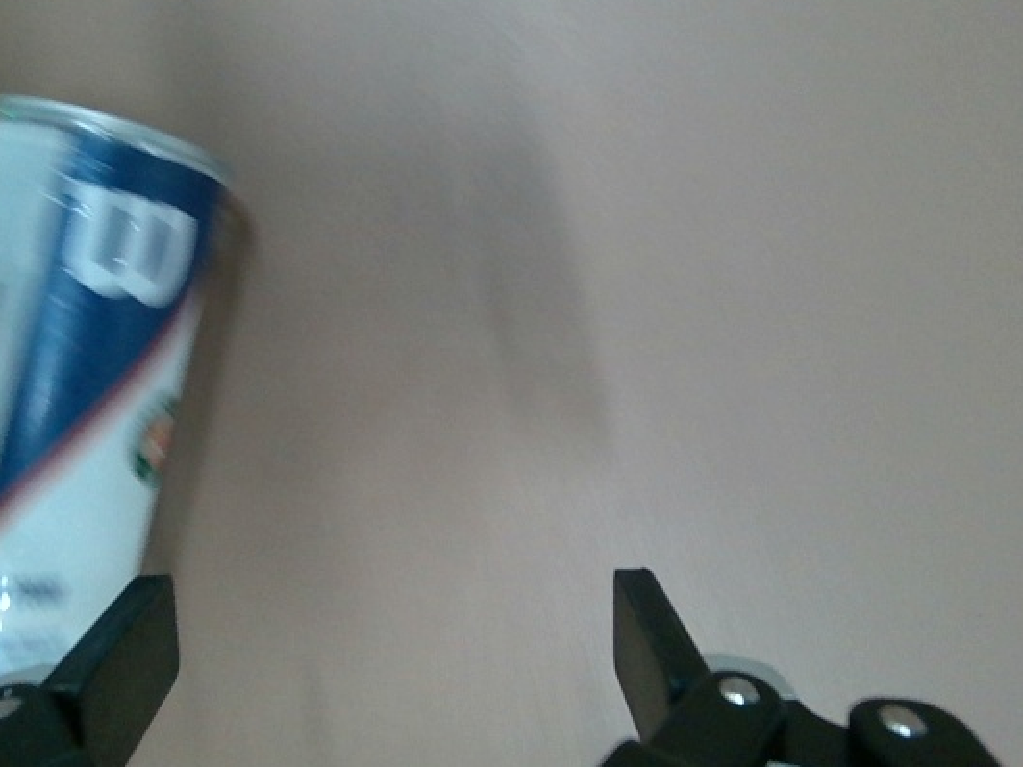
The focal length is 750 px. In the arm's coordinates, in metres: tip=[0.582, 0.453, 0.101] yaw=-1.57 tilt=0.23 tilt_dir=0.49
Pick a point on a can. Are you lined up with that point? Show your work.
Can: at (54, 406)
Going straight down, the gripper lands at: (441, 508)
Gap right in the picture: about -0.100 m
Gap up in the picture: about 0.038 m
Picture right, in the arm's axes = (cos(yaw), sin(yaw)) = (cos(-1.57), sin(-1.57)) = (0.001, -1.000)
Picture up, in the arm's axes = (-sin(yaw), cos(yaw)) = (1.000, 0.001)
Move = gap right * picture right + gap up * picture up = -0.100 * (0.001, -1.000) + 0.038 * (1.000, 0.001) = (0.038, 0.100) m
Goal = tip + move = (0.582, 0.453) + (0.038, 0.100) = (0.620, 0.553) m
Distance to move = sqrt(0.038^2 + 0.100^2) = 0.107 m
Lined up (within 0.02 m)? 0.107 >= 0.02, so no
